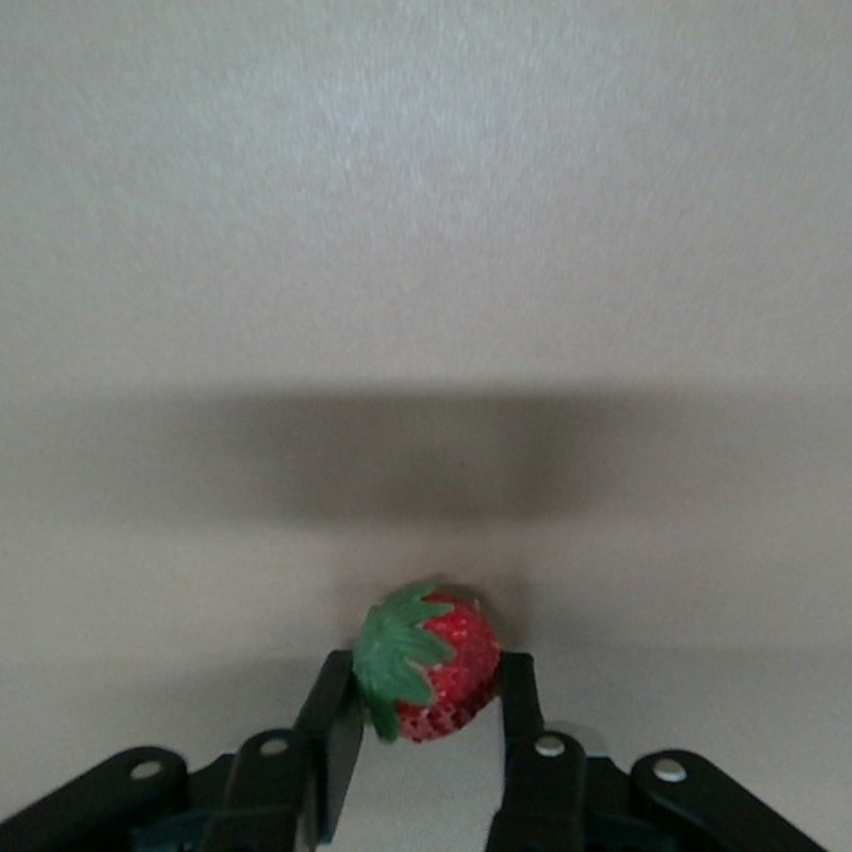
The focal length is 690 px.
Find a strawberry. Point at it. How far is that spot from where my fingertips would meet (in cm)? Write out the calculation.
Where the fingertips would meet: at (427, 693), depth ≈ 16.4 cm
Strawberry: at (426, 652), depth ≈ 14.1 cm
Forward = object depth - fingertip depth = 14.1 - 16.4 = -2.3 cm
Right of the fingertips ≈ 0.1 cm
Down from the fingertips ≈ -1.7 cm
Straight-line distance = sqrt(forward^2 + right^2 + down^2) = sqrt((-2.3)^2 + 0.1^2 + (-1.7)^2) = 2.9 cm
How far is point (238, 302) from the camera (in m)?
0.143
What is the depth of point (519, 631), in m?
0.161
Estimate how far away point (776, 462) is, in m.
0.154
